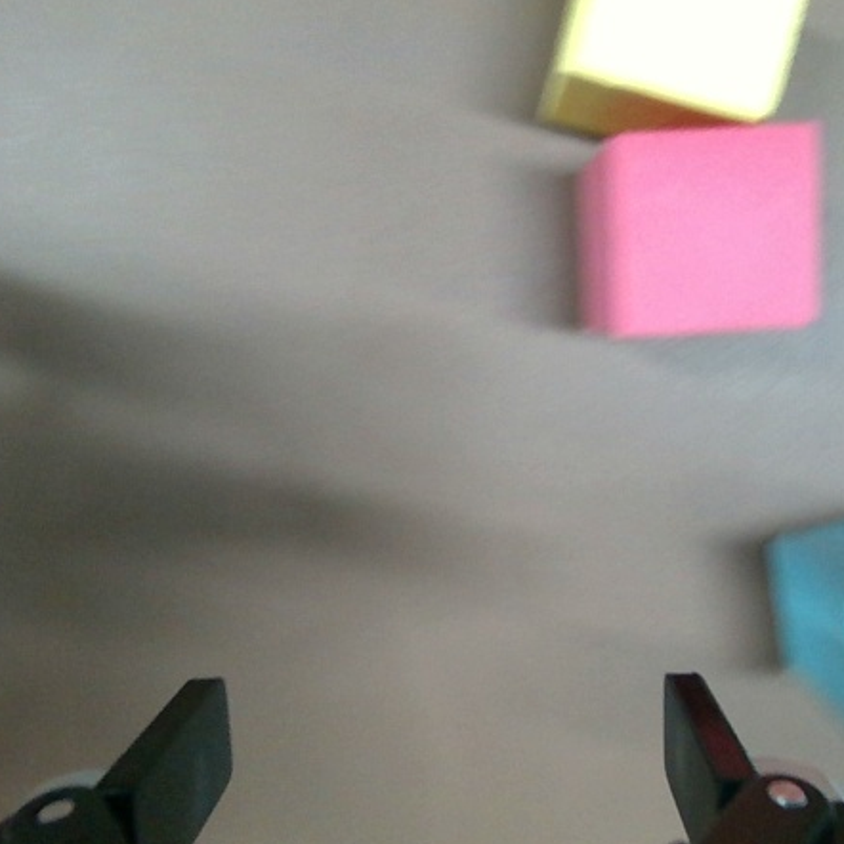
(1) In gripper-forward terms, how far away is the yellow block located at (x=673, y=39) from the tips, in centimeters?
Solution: 7cm
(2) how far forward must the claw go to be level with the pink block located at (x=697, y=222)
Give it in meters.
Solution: 0.07m
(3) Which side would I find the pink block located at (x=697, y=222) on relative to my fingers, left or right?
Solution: right
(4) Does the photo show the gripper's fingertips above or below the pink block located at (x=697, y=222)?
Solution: below
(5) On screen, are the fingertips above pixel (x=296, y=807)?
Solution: yes
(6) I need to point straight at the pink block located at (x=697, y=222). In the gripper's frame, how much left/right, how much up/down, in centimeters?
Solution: right 7cm, then up 11cm
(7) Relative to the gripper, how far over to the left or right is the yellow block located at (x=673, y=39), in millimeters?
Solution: right 64mm
